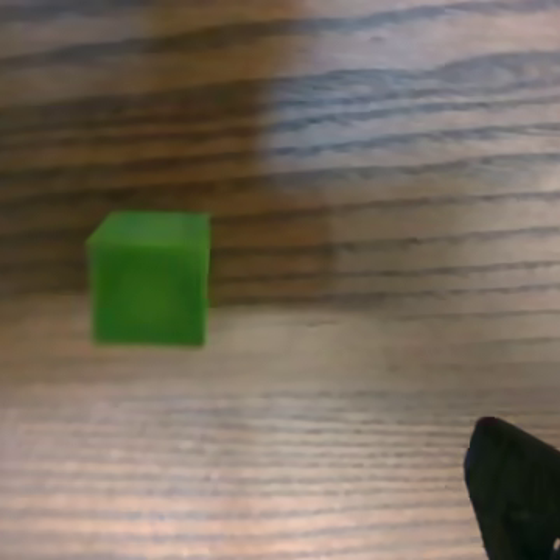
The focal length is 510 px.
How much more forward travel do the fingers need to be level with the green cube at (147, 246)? Estimated 2.8 cm.
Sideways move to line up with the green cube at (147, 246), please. Looks like 1.6 cm to the left.
